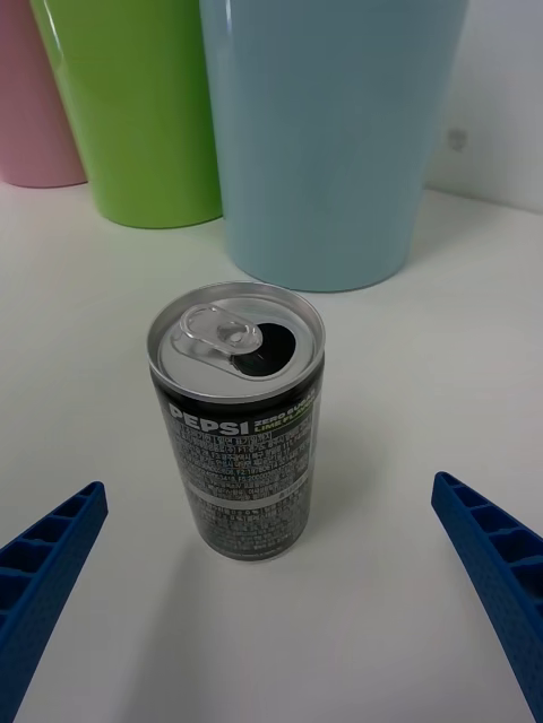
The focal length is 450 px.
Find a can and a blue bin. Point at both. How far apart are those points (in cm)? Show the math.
Can: at (240, 420), depth ≈ 11.8 cm
Blue bin: at (322, 130), depth ≈ 24.4 cm
Gap across the image ≈ 14.9 cm
Depth gap = 24.4 - 11.8 = 12.6 cm
Total distance = sqrt(gap across the image^2 + depth gap^2) = sqrt(14.9^2 + 12.6^2) = 19.5 cm
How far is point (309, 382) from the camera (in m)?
0.123
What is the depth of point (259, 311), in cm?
13.8
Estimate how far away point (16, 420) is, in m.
0.237
